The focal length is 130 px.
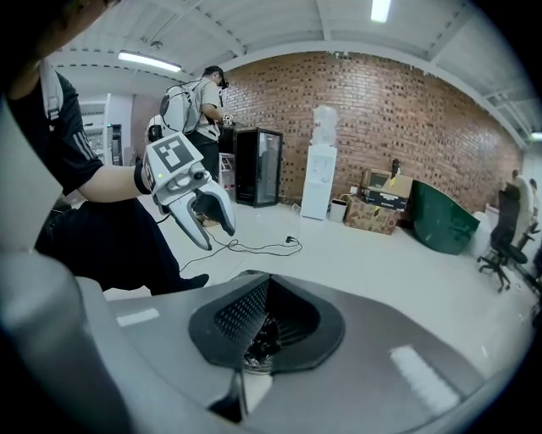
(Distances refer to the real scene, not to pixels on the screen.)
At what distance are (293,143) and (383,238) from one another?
1697 millimetres

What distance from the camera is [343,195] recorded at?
1.69 meters

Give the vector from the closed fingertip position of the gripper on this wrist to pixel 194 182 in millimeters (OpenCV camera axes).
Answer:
(-126, -105, 94)

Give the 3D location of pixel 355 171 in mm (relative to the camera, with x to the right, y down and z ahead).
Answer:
(1164, -560, 1532)

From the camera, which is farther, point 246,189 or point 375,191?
point 246,189

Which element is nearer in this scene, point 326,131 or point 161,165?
point 161,165

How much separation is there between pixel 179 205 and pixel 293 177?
73.84 inches

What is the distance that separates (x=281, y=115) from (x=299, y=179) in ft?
3.31

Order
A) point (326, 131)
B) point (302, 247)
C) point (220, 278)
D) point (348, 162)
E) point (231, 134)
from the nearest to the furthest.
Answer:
1. point (220, 278)
2. point (302, 247)
3. point (326, 131)
4. point (348, 162)
5. point (231, 134)

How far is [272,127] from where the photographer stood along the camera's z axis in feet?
5.78

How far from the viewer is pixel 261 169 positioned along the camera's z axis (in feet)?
5.68

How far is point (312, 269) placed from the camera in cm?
77.4

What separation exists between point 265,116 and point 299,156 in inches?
33.34

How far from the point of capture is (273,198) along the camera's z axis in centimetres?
201.2

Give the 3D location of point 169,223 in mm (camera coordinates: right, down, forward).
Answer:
(-1147, 126, 1235)

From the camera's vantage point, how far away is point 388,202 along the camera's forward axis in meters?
1.13

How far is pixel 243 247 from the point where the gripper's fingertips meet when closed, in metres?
0.92

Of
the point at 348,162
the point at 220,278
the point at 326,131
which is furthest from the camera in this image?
the point at 348,162

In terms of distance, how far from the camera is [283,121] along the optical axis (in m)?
1.67

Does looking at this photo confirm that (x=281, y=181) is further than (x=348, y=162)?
Yes

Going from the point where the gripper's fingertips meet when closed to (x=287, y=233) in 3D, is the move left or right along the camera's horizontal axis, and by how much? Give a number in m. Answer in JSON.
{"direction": "right", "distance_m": 0.168}

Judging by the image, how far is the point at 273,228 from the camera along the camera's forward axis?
1291 mm

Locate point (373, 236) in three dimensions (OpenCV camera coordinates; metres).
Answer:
(1.150, 0.265, 1.188)

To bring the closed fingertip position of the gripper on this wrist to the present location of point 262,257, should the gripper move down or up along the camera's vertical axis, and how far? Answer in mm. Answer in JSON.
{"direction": "down", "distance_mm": 266}

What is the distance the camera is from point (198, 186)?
20.9cm

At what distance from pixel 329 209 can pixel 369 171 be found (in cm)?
69.7

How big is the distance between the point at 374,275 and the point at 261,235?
95.9 centimetres
